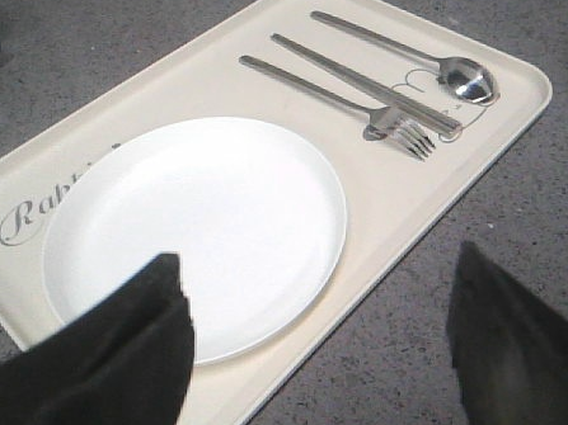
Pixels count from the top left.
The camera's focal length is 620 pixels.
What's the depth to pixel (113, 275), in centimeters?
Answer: Approximately 39.5 cm.
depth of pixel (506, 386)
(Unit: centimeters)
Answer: 9.3 cm, roughly.
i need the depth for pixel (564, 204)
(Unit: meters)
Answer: Maybe 0.378 m.
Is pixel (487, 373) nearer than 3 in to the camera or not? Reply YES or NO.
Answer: NO
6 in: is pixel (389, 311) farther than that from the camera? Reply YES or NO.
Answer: YES
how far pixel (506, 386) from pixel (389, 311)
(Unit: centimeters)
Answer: My estimate is 26.2 cm.
